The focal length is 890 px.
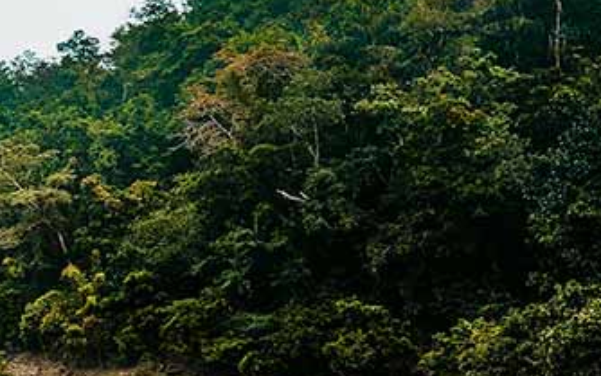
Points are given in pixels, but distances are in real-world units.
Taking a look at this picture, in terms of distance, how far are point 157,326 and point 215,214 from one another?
6819 millimetres

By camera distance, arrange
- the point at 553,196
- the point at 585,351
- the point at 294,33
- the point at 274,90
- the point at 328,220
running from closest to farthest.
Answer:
the point at 585,351, the point at 553,196, the point at 328,220, the point at 274,90, the point at 294,33

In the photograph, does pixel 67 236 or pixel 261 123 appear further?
pixel 67 236

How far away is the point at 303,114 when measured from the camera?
4640 centimetres

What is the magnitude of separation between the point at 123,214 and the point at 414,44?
69.5 feet

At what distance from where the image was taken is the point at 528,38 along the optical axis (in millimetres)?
55915

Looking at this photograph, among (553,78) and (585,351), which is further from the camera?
(553,78)

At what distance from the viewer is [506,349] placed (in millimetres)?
32873

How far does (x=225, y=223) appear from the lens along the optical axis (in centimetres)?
4805

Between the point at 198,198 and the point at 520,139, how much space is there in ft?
56.9

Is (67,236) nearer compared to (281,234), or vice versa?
(281,234)

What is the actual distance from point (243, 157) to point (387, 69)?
1263 cm

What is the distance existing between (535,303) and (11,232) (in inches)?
1354

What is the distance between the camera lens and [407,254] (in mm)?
40202

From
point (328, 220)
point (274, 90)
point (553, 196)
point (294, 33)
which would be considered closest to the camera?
point (553, 196)

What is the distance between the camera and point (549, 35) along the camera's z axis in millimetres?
55727

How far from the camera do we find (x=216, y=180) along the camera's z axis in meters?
48.1

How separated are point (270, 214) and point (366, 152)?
615 centimetres

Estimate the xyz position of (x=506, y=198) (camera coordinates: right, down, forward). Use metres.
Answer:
(8.37, 0.50, 38.88)

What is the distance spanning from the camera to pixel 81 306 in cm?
4911

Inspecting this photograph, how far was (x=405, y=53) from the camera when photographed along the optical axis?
5843cm

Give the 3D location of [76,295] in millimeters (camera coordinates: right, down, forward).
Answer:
(-12961, 6257, 50366)

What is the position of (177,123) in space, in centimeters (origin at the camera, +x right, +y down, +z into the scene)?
(-868, -454, 6237)
